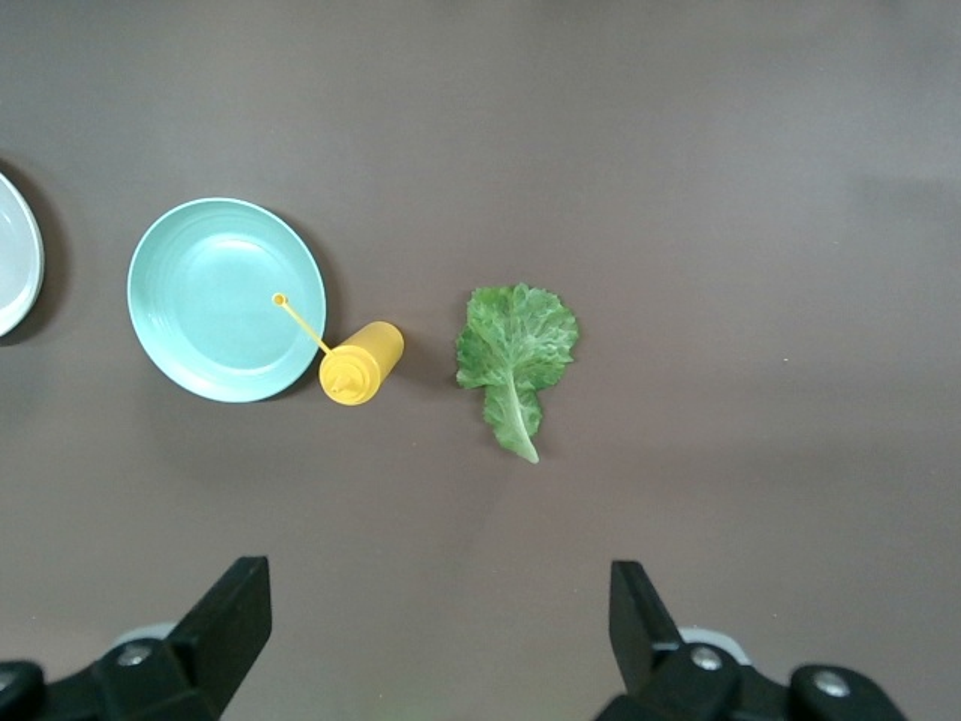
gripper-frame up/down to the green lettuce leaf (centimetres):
3.8 up
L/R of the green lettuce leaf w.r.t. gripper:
right
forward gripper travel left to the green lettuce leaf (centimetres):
40.2
